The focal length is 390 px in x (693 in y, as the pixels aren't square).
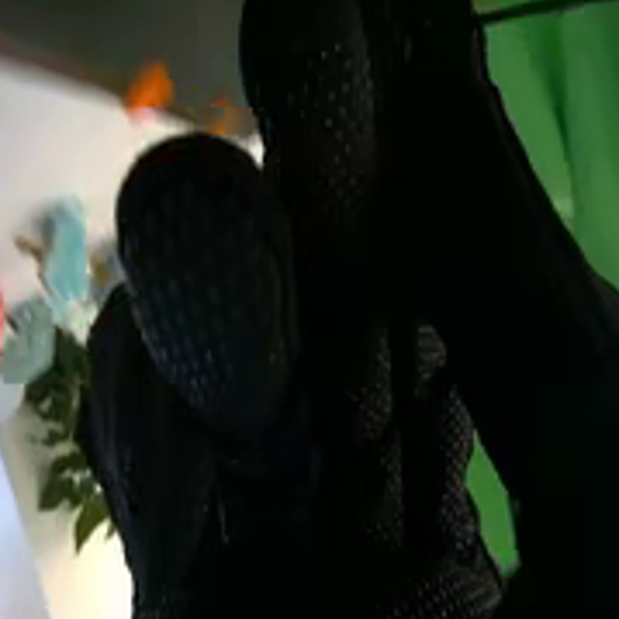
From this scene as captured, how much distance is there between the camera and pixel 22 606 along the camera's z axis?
259.7 centimetres

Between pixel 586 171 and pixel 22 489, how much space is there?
10.798ft

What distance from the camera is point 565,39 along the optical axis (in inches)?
49.53

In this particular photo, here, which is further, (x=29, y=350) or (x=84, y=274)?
(x=29, y=350)

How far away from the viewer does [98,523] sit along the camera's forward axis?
120.84 inches

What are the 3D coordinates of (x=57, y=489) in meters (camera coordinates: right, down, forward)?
(-1.848, 0.742, 2.827)

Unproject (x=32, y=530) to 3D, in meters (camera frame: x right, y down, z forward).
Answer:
(-1.874, 0.844, 2.610)

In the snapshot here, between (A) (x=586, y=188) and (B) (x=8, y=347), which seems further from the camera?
(A) (x=586, y=188)

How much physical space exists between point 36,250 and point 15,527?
309.1cm

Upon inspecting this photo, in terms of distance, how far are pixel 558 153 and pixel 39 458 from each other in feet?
10.66

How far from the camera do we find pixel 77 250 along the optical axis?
19.2cm

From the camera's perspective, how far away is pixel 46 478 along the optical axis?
2.78 meters

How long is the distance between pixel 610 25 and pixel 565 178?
270 mm

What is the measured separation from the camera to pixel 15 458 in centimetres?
261.3

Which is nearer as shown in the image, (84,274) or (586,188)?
(84,274)

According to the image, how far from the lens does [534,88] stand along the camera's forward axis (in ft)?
4.16

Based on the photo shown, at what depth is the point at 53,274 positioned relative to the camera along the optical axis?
18.6 cm

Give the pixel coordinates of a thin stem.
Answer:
(551, 8)
